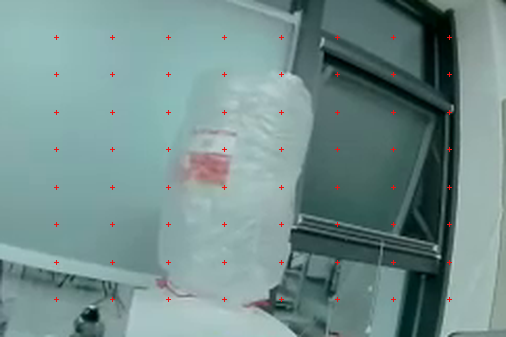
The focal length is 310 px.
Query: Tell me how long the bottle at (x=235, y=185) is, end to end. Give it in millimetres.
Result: 453
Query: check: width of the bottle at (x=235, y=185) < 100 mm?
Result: no
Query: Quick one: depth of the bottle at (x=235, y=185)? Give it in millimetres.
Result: 569
